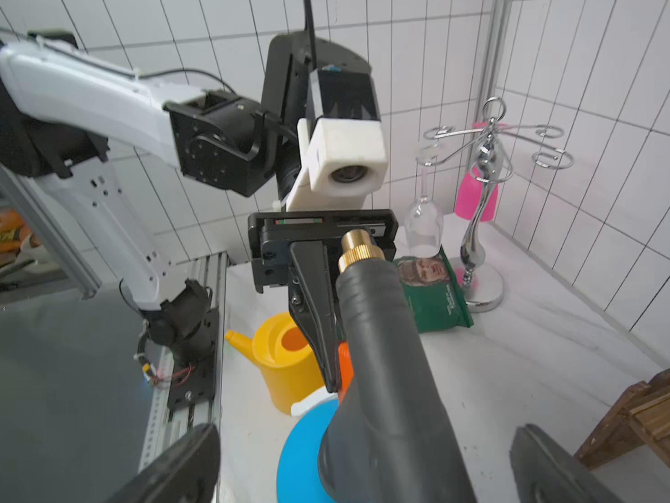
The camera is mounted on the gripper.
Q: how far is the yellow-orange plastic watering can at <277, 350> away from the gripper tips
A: Approx. 0.358 m
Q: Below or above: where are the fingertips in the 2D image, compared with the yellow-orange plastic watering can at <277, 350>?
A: Below
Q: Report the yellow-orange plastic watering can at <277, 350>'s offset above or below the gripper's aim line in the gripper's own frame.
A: Down 0.200 m
